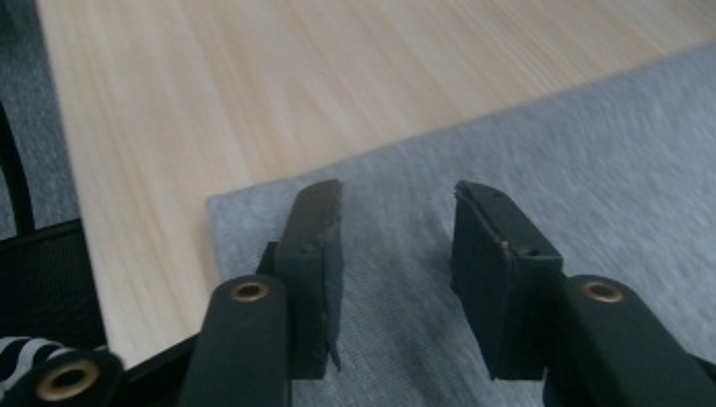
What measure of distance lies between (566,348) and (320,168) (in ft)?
0.260

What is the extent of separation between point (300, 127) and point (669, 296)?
10.9 centimetres

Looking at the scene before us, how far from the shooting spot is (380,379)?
0.336ft

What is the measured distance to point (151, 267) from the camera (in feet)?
0.363

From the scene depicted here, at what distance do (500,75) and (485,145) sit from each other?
0.030 metres

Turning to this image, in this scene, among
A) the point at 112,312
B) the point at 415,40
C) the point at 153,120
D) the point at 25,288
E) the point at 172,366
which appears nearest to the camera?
the point at 172,366

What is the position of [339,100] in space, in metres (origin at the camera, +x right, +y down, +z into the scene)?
(-0.006, -0.032, 0.138)

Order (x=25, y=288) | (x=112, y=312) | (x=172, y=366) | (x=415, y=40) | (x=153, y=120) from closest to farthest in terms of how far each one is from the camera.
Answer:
(x=172, y=366)
(x=112, y=312)
(x=153, y=120)
(x=415, y=40)
(x=25, y=288)

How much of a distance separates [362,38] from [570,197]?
84 mm

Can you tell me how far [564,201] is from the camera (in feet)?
0.413

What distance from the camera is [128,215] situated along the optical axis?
0.383 ft

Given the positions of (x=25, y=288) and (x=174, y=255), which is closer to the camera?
(x=174, y=255)

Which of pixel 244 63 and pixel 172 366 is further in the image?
pixel 244 63

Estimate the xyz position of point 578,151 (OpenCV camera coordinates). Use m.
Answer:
(0.066, -0.016, 0.134)

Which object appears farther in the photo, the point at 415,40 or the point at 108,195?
the point at 415,40

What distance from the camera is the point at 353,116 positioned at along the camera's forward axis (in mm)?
136

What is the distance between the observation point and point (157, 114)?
0.132 m

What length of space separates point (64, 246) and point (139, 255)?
0.714 feet

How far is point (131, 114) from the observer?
0.131 m

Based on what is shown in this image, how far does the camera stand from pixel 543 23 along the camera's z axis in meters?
0.160

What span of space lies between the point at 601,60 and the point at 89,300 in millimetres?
288

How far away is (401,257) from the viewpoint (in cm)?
11.5

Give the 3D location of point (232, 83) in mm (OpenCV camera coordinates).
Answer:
(-39, -38, 139)
